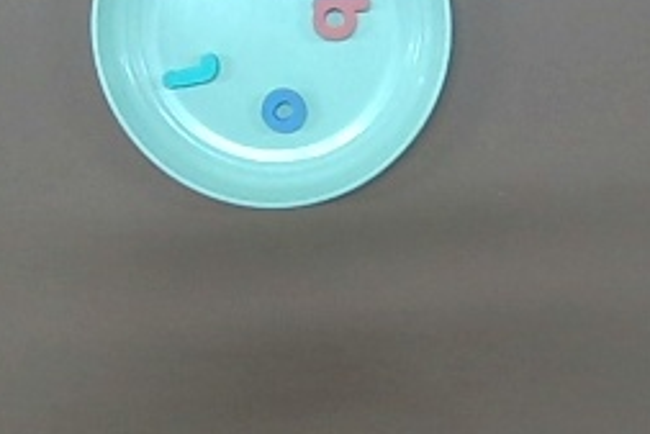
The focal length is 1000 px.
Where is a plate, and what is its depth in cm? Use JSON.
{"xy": [273, 24], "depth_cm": 56.6}
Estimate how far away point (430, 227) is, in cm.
58.5
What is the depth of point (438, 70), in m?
0.548
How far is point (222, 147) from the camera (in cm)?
57.1
